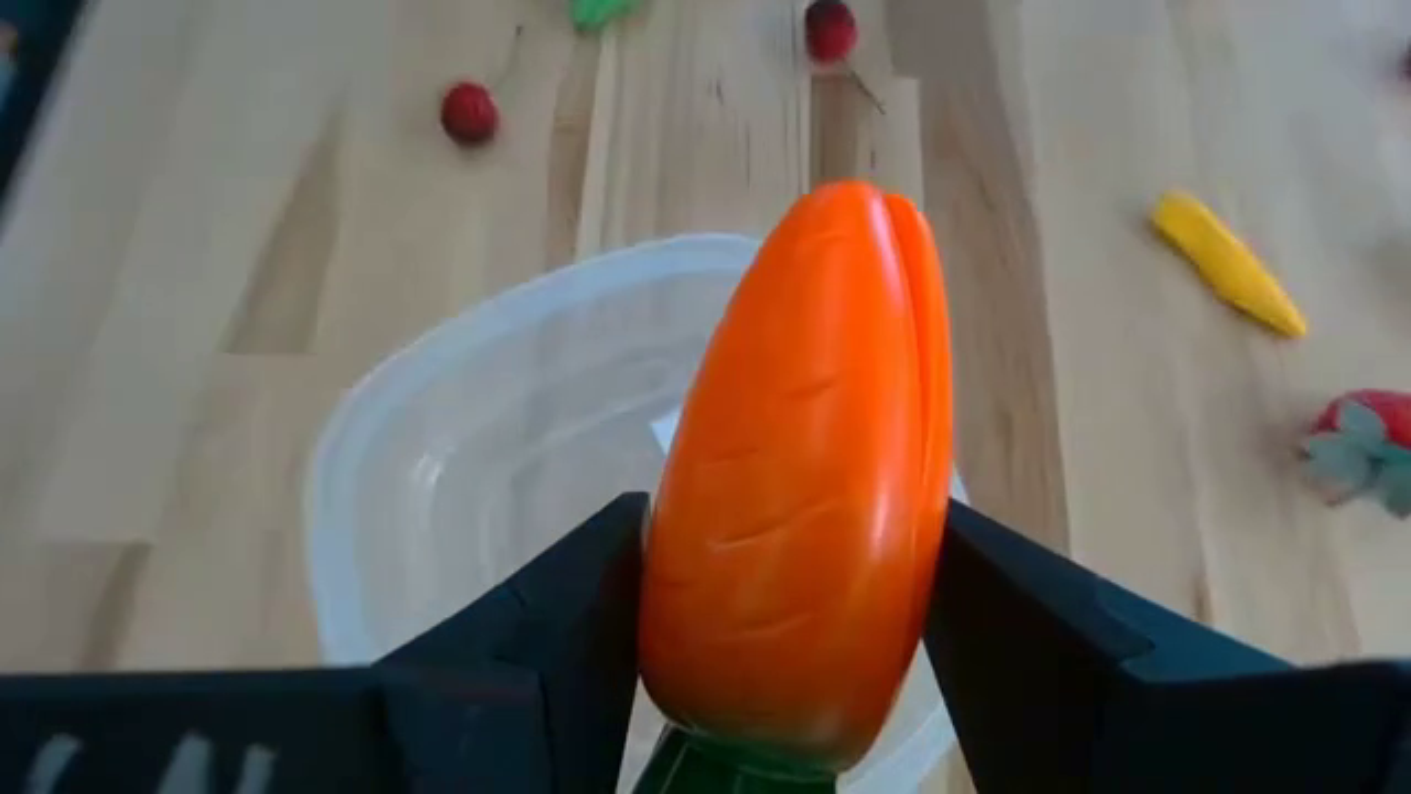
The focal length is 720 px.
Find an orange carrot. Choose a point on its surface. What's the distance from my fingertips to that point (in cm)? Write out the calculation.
Where the fingertips would meet: pixel (786, 523), depth ≈ 10.9 cm
Orange carrot: pixel (805, 477), depth ≈ 8.3 cm
Forward = object depth - fingertip depth = 8.3 - 10.9 = -2.6 cm
Right of the fingertips ≈ 0.0 cm
Down from the fingertips ≈ -1.0 cm
Straight-line distance = √(forward² + right² + down²) = √((-2.6)² + 0.0² + (-1.0)²) = 2.8 cm
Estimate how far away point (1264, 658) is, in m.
0.062
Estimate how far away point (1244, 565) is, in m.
0.233
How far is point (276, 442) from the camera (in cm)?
25.1
